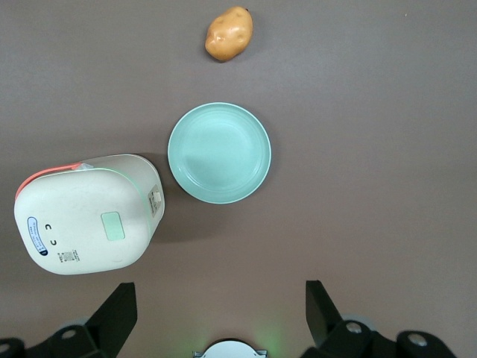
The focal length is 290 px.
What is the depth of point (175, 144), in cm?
55.5
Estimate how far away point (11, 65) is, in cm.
52.5
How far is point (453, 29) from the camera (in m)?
0.53
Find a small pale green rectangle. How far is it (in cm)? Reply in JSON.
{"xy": [112, 225], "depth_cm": 41.8}
